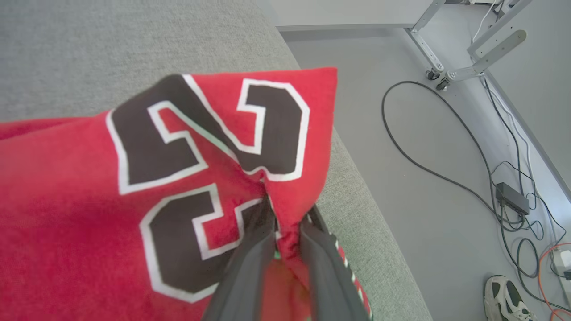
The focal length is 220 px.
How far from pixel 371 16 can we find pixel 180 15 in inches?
25.47

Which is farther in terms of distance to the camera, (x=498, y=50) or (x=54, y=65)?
(x=498, y=50)

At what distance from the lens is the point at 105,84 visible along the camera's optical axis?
0.138 m

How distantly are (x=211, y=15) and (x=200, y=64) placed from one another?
0.252 feet

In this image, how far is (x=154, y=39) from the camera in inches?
6.65

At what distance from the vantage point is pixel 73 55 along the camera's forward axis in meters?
0.142

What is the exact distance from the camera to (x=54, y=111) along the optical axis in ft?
0.398

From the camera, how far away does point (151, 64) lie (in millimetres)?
157

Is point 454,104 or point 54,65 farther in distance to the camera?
point 454,104

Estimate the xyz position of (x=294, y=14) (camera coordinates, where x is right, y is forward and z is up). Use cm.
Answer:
(2.2, 53.2, 39.9)

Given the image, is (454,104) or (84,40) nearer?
(84,40)

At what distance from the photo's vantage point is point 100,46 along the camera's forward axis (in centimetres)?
15.1

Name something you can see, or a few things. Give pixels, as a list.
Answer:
- power brick (513, 198)
- shoe (508, 298)
- garment (134, 178)

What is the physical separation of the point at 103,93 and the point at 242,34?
13.2 cm

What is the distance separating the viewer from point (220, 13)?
21.4cm

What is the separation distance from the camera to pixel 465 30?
1052 mm

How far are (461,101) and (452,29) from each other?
46.4 cm

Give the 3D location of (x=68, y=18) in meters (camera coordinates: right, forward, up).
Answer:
(-0.164, 0.155, 0.120)
